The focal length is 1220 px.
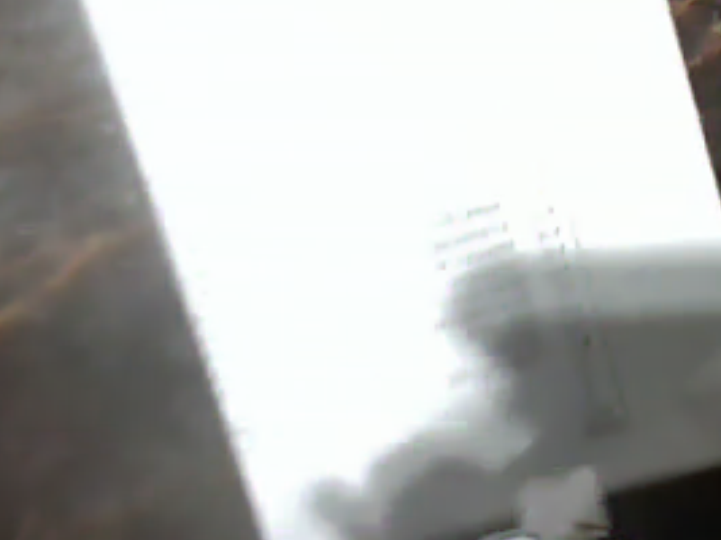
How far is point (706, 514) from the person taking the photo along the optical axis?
348 millimetres

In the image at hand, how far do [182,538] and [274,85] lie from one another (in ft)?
0.424

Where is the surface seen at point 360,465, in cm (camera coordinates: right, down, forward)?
(0.0, 5.5, 35.2)

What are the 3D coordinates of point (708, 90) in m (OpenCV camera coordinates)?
(0.100, -0.052, 0.343)

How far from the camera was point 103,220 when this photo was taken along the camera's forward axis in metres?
0.347

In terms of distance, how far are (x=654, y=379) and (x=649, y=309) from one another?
0.021m

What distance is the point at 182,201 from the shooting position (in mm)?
345

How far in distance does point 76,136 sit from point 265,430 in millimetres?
96

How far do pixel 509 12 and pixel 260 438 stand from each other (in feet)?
0.453

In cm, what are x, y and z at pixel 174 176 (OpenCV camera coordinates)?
(-5.0, -2.6, 34.5)

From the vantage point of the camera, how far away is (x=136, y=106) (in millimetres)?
343

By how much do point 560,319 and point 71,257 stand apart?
0.445 feet

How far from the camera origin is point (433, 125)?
0.340 metres

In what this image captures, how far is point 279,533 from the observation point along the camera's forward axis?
355 millimetres

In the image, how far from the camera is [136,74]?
342 millimetres

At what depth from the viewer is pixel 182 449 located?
0.353 m

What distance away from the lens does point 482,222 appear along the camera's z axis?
0.343 m

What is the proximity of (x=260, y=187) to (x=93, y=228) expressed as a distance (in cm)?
4.6
